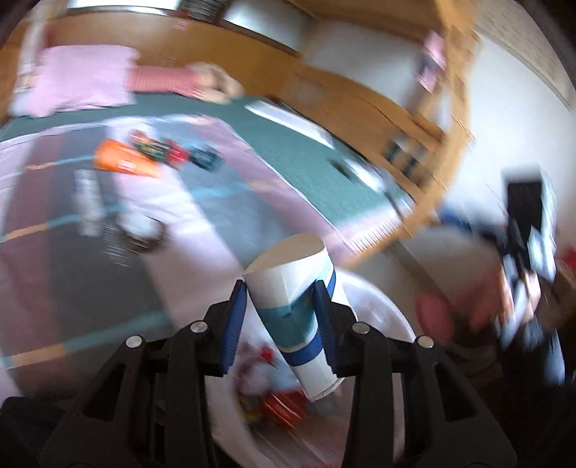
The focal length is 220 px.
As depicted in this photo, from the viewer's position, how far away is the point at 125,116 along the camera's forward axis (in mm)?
545

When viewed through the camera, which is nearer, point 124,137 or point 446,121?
point 124,137

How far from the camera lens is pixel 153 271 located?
0.263 meters

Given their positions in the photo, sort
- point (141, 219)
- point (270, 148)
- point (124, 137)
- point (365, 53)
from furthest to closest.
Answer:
point (365, 53) > point (270, 148) > point (124, 137) > point (141, 219)

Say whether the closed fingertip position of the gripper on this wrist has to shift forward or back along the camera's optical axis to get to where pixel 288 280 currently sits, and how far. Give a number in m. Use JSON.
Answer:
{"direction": "back", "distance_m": 0.020}

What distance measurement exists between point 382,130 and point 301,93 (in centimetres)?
78.8

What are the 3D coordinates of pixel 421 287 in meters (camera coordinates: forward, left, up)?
(1.250, -0.974, -0.381)

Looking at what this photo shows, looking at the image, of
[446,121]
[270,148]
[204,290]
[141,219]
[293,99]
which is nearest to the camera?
[204,290]

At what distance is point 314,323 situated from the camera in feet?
0.393

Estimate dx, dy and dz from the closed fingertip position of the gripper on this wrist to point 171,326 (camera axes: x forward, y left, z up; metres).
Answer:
(0.099, 0.130, -0.081)

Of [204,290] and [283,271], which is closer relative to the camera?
[283,271]

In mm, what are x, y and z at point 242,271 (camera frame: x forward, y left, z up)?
(333, 56, -61)

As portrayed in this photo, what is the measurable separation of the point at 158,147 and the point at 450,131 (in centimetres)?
93.9

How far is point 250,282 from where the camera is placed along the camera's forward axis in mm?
115

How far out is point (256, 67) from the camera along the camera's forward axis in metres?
1.370

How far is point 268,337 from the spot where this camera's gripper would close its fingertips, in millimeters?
195

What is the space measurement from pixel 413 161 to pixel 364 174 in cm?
56.3

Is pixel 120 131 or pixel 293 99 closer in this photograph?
pixel 120 131

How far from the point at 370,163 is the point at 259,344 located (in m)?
1.346

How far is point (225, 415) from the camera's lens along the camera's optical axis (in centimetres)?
18.0

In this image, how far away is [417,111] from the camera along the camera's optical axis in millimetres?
1001

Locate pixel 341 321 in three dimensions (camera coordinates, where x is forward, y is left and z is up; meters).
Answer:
(0.084, -0.026, -0.037)

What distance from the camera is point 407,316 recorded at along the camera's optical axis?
39.54 inches

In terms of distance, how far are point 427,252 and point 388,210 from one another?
72.2 cm

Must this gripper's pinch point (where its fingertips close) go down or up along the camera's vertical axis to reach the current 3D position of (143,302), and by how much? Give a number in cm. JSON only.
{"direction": "down", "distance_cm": 5.4}

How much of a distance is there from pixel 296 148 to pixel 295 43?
1.348 m

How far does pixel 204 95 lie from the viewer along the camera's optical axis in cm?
94.2
